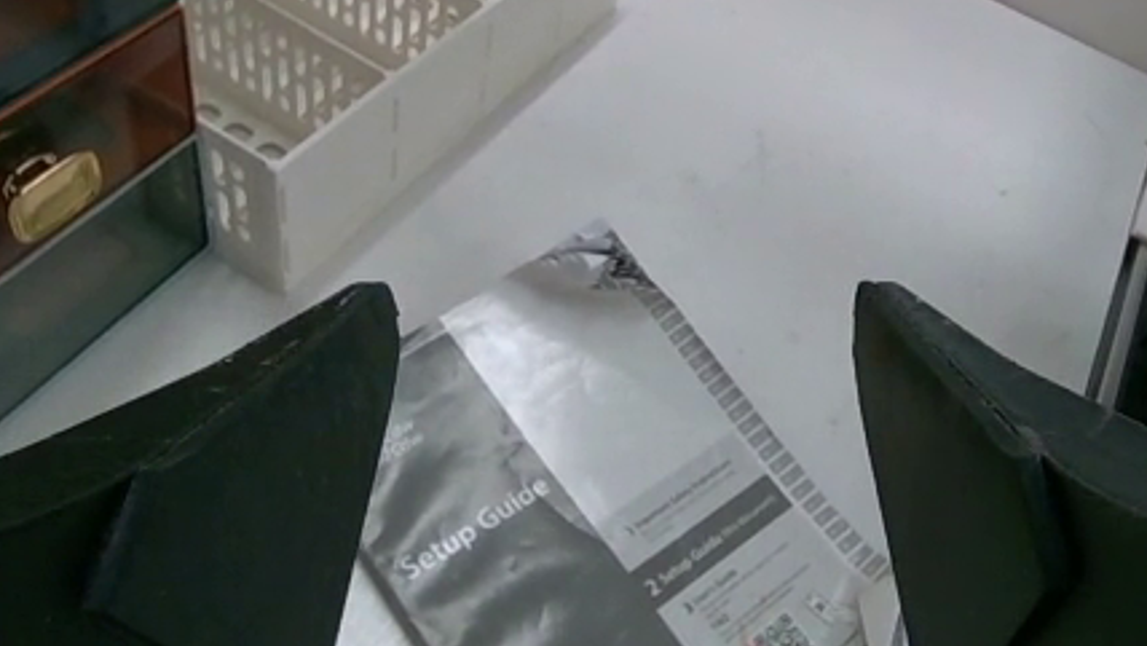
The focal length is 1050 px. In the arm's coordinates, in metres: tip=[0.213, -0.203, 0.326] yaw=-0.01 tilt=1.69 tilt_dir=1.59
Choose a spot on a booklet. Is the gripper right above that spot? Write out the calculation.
Booklet: at (625, 583)
Where the gripper would land: below the image
Error right in the image ≈ 0.053 m
Error up in the image ≈ 0.107 m
Image right, in the arm's axes = (cos(yaw), sin(yaw)) = (cos(-0.01), sin(-0.01)) = (1.000, -0.010)
Image up, in the arm's axes = (-sin(yaw), cos(yaw)) = (0.010, 1.000)
Move = error right × image right + error up × image up = 0.053 × (1.000, -0.010) + 0.107 × (0.010, 1.000) = (0.054, 0.106) m
Target = tip + move = (0.213, -0.203) + (0.054, 0.106) = (0.267, -0.097) m
Length of the move = √(0.054² + 0.106²) = 0.119 m
Lined up (within 0.02 m)? 0.119 ≥ 0.02, so no
